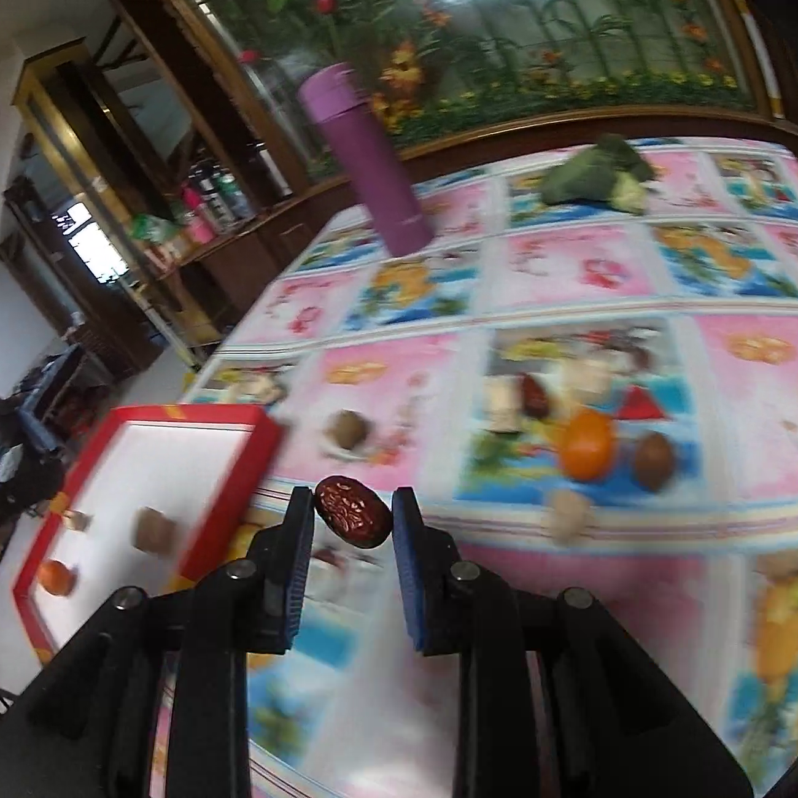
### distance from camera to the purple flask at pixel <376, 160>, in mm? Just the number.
323

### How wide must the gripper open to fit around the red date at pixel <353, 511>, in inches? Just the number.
0.8

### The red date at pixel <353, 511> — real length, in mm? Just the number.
29

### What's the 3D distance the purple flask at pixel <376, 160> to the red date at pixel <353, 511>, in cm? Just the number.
34.8

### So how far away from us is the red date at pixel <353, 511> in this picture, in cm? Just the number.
11.9

